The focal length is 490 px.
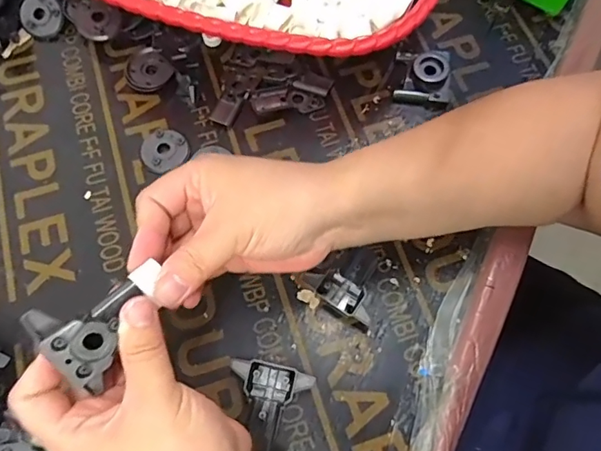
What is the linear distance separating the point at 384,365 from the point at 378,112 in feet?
0.71

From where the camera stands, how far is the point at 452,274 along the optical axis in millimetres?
384

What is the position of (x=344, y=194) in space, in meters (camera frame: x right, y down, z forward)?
(0.026, -0.018, 0.286)

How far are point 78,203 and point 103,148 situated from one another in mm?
54

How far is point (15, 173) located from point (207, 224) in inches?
9.44

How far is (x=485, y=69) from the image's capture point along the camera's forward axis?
449mm

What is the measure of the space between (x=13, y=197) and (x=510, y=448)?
1.381 ft

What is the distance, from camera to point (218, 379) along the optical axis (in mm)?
356

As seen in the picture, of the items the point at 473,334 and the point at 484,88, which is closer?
the point at 473,334

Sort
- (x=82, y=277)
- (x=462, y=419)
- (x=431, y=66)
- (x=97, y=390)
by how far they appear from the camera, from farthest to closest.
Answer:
1. (x=431, y=66)
2. (x=82, y=277)
3. (x=462, y=419)
4. (x=97, y=390)

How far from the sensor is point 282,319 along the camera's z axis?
1.213 ft

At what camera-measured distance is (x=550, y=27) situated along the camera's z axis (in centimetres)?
46.5

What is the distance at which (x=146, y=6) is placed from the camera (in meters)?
0.37

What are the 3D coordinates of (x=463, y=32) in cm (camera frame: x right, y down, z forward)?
(15.5, -18.3, 46.3)

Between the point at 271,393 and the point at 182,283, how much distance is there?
0.399 ft

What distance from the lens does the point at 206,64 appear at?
1.462 feet

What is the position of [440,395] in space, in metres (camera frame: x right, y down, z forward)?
(0.100, 0.122, 0.350)

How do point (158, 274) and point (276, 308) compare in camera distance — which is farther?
point (276, 308)

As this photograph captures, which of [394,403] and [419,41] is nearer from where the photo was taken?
[394,403]

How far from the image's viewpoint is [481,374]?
0.35 m

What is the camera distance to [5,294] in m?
0.38

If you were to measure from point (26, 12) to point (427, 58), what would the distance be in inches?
14.65

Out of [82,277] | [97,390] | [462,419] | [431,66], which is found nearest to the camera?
[97,390]
